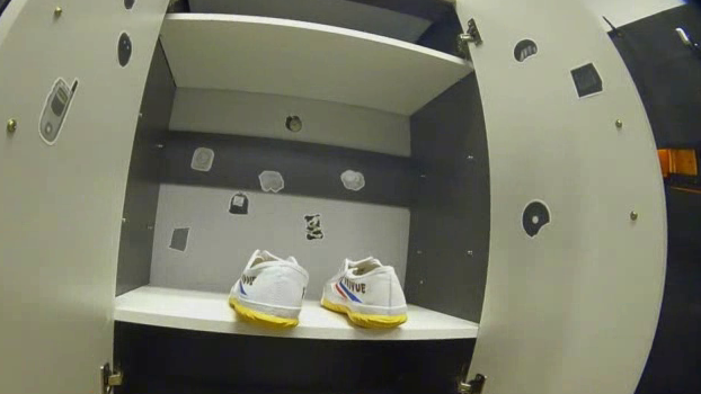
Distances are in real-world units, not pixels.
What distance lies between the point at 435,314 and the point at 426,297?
8.0 centimetres

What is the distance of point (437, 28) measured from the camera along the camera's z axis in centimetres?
63.1

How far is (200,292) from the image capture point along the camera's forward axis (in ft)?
1.779

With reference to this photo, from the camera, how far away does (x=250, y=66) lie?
1.923ft

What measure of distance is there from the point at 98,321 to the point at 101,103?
24.0cm

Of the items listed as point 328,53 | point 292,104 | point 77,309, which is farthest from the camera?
point 292,104

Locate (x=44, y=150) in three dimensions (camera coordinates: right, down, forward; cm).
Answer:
(-18.5, -4.3, 16.4)

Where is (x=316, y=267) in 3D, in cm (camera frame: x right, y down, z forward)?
(-6.4, 15.3, 68.1)

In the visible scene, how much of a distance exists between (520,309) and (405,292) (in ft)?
1.151

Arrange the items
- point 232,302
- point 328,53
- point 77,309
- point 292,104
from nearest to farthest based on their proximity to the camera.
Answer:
point 77,309 < point 232,302 < point 328,53 < point 292,104

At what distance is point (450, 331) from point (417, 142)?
0.444 metres

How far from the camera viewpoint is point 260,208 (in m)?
0.658

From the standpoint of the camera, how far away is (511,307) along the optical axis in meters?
0.404

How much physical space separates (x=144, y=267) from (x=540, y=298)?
0.603 meters

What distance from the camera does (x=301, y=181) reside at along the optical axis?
689 millimetres

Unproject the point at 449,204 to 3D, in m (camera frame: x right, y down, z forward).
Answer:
(0.172, 0.010, 0.610)

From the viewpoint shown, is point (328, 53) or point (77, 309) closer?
point (77, 309)

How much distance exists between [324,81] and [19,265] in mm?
602

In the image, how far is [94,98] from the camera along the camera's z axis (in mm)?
231

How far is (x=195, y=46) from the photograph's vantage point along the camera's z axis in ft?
1.661

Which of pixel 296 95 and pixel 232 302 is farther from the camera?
pixel 296 95

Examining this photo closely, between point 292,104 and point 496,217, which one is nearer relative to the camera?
point 496,217

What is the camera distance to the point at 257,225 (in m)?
0.653
